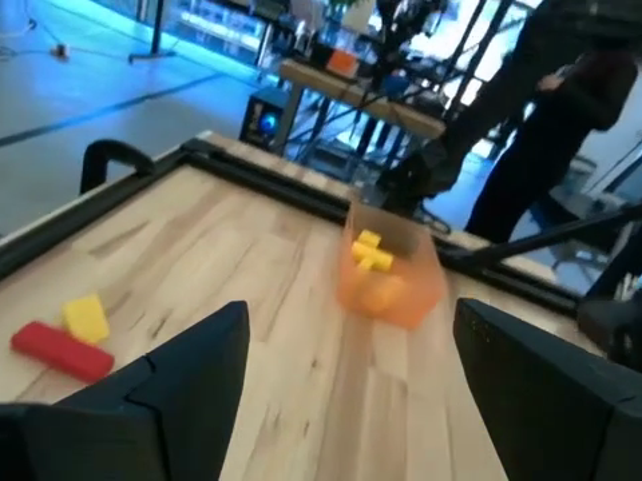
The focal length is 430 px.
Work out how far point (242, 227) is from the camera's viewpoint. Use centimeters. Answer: Roughly 62.0 centimeters from the viewpoint.
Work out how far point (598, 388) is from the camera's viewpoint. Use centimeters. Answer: Roughly 6.3 centimeters from the viewpoint.
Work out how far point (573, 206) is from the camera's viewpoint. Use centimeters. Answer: Roughly 242.5 centimeters from the viewpoint.
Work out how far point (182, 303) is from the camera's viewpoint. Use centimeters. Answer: Roughly 45.0 centimeters from the viewpoint.
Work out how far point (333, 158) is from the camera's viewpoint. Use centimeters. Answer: Roughly 298.9 centimeters from the viewpoint.
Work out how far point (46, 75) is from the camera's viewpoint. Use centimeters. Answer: Roughly 306.7 centimeters from the viewpoint.
